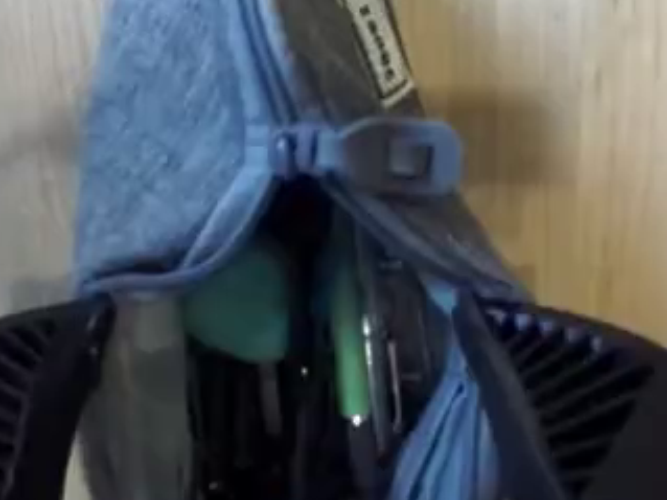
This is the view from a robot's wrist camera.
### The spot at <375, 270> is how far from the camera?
~0.219 m

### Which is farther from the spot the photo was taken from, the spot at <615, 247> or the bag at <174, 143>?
The spot at <615, 247>

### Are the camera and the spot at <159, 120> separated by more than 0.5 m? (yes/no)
No

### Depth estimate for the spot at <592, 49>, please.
~0.271 m

